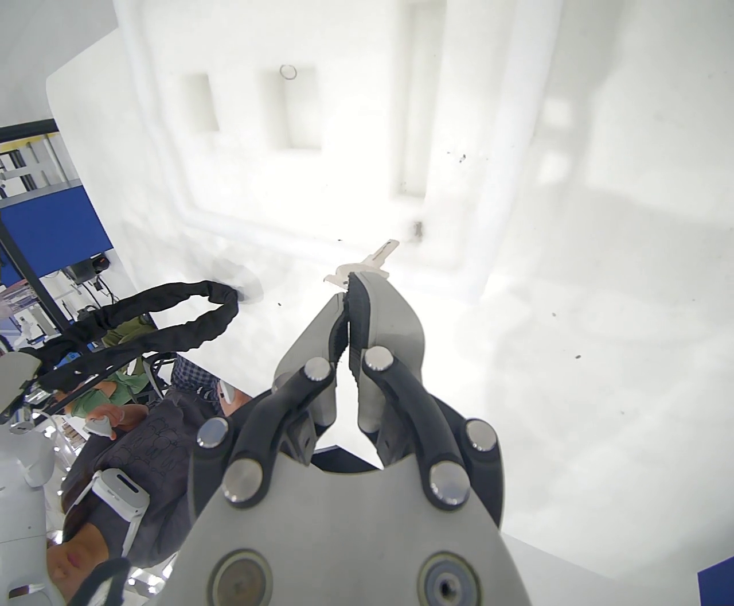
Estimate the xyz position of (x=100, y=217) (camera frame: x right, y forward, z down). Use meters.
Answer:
(-0.491, 0.517, -0.147)

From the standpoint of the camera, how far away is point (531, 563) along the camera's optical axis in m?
0.364

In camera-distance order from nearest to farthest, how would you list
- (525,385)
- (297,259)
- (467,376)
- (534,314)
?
(534,314)
(525,385)
(467,376)
(297,259)

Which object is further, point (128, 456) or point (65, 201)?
point (65, 201)

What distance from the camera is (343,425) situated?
1.411 feet

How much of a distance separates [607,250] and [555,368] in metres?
0.098

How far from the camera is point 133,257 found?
526 mm

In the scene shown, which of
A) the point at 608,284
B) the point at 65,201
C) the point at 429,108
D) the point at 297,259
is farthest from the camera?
the point at 65,201

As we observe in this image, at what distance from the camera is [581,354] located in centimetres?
18.5

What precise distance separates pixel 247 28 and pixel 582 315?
27.7cm

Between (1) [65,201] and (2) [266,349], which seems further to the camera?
(1) [65,201]

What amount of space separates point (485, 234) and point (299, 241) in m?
0.135

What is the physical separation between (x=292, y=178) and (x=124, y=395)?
252.7 cm

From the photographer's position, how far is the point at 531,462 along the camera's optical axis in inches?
10.32

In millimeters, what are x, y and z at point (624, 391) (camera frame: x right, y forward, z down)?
(196, 180, 71)

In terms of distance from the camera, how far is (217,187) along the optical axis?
0.796ft

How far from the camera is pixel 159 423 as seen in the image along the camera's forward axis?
2.767 feet

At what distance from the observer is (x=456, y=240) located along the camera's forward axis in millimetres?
155

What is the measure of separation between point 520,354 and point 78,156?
70.0 centimetres

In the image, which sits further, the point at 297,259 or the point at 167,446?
the point at 167,446

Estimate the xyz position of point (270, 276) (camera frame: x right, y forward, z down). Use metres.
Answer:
(-0.099, 0.327, -0.018)

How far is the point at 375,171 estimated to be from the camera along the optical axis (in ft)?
0.538

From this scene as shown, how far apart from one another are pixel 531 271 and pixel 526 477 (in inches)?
9.70
